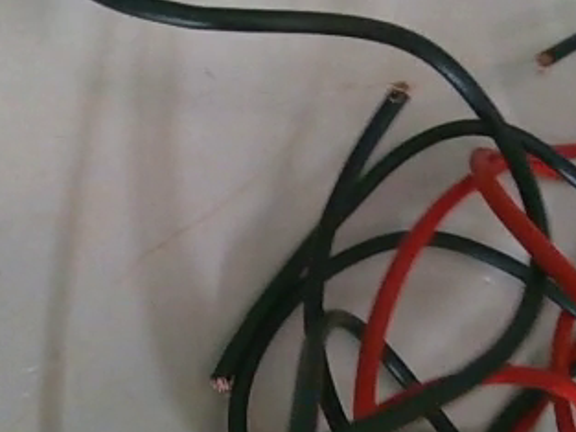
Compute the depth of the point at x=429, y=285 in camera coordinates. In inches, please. 5.6 in.
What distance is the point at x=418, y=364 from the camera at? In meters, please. 0.140 m.
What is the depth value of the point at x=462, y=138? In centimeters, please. 14.7 cm.
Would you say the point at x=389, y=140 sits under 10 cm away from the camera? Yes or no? No.
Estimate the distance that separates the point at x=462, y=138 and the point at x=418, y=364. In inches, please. 1.8 in.
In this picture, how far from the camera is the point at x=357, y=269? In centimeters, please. 13.6 cm.
